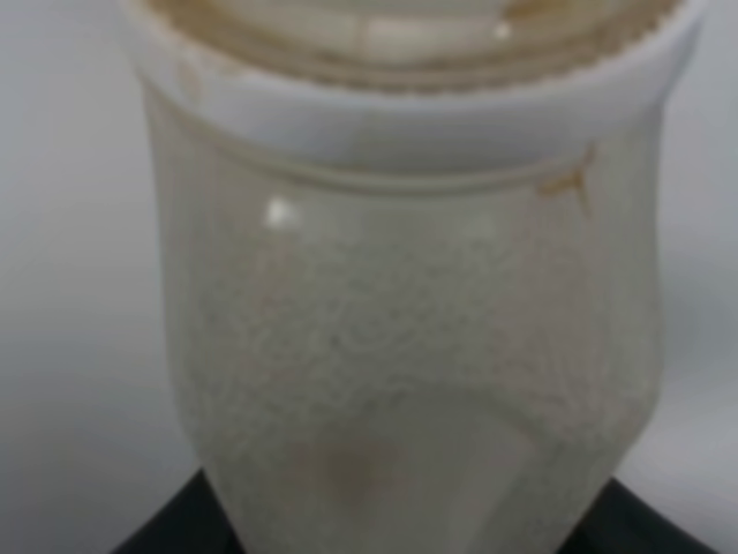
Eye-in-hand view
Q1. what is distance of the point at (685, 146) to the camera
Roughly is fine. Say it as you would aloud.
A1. two hundred fifty-four millimetres

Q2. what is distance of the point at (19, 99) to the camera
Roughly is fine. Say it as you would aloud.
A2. two hundred forty-four millimetres

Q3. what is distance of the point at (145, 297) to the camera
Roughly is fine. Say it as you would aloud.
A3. one hundred ninety-eight millimetres

